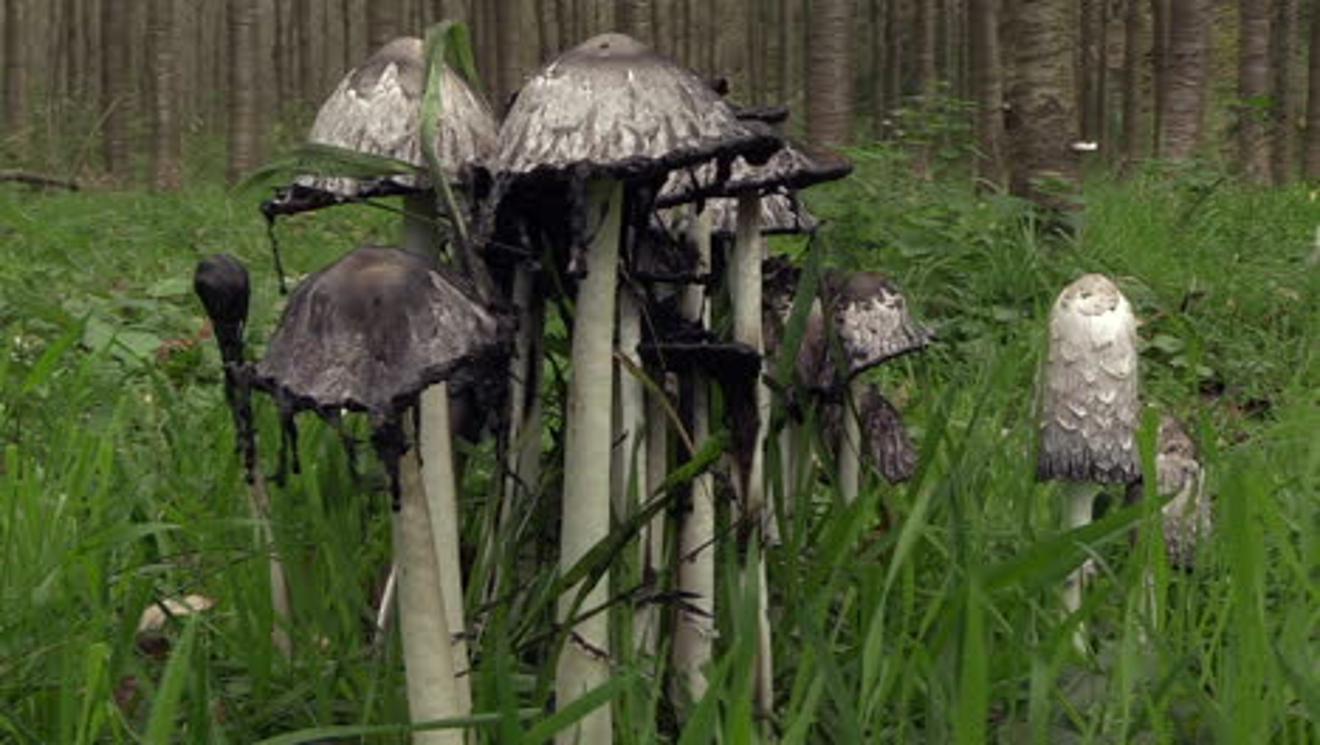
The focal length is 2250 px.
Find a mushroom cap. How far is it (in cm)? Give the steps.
Pixel: (619, 117)
Endpoints: (506, 117), (768, 128)
Span in pixels = √((768 − 506)² + (128 − 117)²) = 262 px
Physical span ≈ 7.0 cm
Depth = focal length × physical span ÷ span in pixels = 2250 × 7.0 ÷ 262 = 60.1 cm
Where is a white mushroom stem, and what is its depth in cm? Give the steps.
Pixel: (762, 416)
Endpoints: (746, 196), (762, 715)
Span in pixels = √((762 − 746)² + (715 − 196)²) = 519 px
Physical span ≈ 16.1 cm
Depth = focal length × physical span ÷ span in pixels = 2250 × 16.1 ÷ 519 = 69.8 cm
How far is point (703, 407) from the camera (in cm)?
70.7
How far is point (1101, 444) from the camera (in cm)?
82.7
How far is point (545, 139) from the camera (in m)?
0.59
